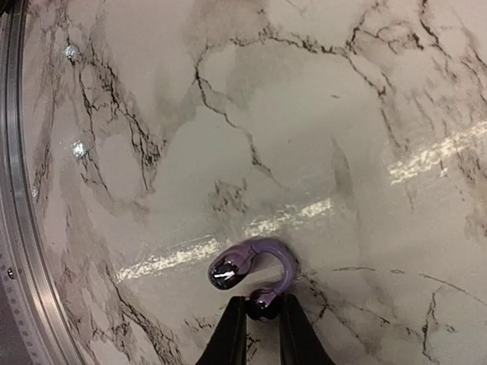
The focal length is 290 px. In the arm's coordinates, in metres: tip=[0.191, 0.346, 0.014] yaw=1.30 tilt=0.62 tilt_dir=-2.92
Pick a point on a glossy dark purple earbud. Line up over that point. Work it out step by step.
Glossy dark purple earbud: pixel (231, 266)
Going straight down, the gripper lands at: (264, 308)
Offset right in the image ≈ -0.009 m
Offset up in the image ≈ 0.016 m
Image right, in the arm's axes = (cos(yaw), sin(yaw)) = (cos(1.30), sin(1.30)) = (0.267, 0.964)
Image up, in the arm's axes = (-sin(yaw), cos(yaw)) = (-0.964, 0.267)
Move = offset right * image right + offset up * image up = -0.009 * (0.267, 0.964) + 0.016 * (-0.964, 0.267) = (-0.018, -0.004) m
Target = tip + move = (0.191, 0.346) + (-0.018, -0.004) = (0.173, 0.342) m
Length of the move = sqrt((-0.018)^2 + (-0.004)^2) = 0.018 m
Lined up before the move (within 0.02 m)? 0.018 < 0.02, so yes
